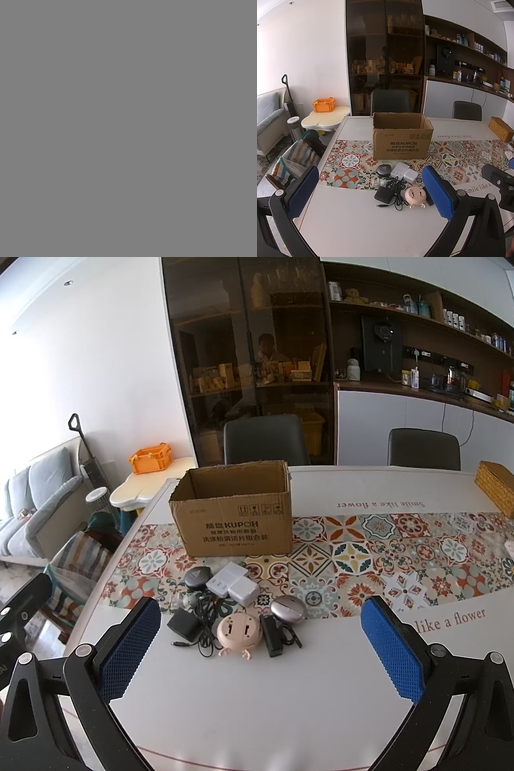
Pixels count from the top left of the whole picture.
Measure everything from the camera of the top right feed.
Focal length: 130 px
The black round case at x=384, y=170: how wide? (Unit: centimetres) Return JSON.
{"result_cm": 5.6}

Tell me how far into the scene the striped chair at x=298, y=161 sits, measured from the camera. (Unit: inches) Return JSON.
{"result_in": 19.5}

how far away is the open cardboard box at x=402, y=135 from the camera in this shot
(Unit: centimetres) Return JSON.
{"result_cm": 44.6}

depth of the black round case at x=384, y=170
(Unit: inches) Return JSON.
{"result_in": 17.2}

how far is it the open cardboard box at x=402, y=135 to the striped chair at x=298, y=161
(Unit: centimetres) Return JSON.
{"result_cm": 46.5}

